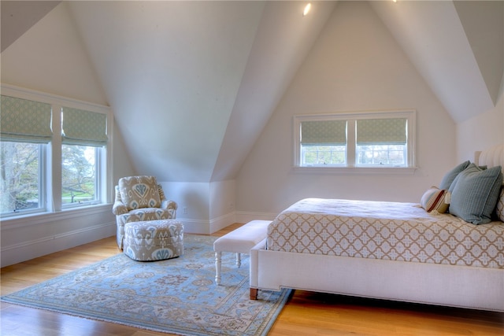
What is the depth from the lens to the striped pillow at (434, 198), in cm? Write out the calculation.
Edge pixels: (420, 200), (448, 200)
Real size across the view ≈ 23.9 cm
Apparent size = 448 - 420 = 28 px
Focal length ≈ 310 px
Depth = focal length × real size / apparent size = 310 × 23.9 / 28 = 264.6 cm
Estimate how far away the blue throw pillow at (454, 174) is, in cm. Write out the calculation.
Edge pixels: (467, 160), (441, 189)
Real size across the view ≈ 37.9 cm
Apparent size = √((467 - 441)² + (189 - 160)²) = 39 px
Depth = focal length × real size / apparent size = 310 × 37.9 / 39 = 301.3 cm
